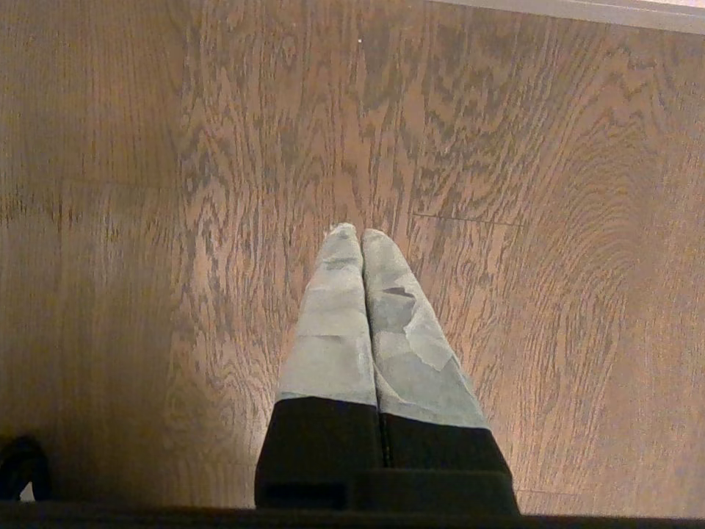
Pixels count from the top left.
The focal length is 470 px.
Of the two, the spot at pixel 102,187 and the spot at pixel 615,358, the farther is the spot at pixel 615,358.
The real-world distance between the spot at pixel 192,173 and the spot at pixel 224,476 is approximately 36.0cm.
The spot at pixel 187,468 is at a depth of 55.1cm.
Looking through the camera, the spot at pixel 416,251 is about 53.6cm away.
